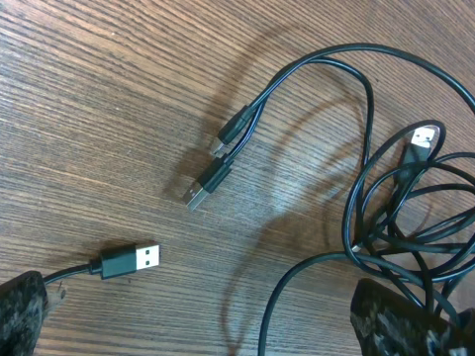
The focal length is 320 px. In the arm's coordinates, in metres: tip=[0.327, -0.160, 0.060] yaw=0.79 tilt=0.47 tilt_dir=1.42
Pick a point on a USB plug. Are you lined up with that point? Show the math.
USB plug: pixel (130, 259)
Where the gripper would land: (145, 220)
Gap right in the image ≈ -0.009 m
Gap up in the image ≈ -0.018 m
Image right, in the arm's axes = (cos(yaw), sin(yaw)) = (cos(0.79), sin(0.79)) = (0.704, 0.710)
Image up, in the arm's axes = (-sin(yaw), cos(yaw)) = (-0.710, 0.704)
Move = gap right × image right + gap up × image up = -0.009 × (0.704, 0.710) + (-0.018) × (-0.710, 0.704) = (0.006, -0.019) m
Target = tip + move = (0.327, -0.160) + (0.006, -0.019) = (0.333, -0.179) m
Length of the move = √(0.006² + (-0.019)²) = 0.01992 m
Lined up (within 0.02 m)? 0.01992 < 0.02, so yes
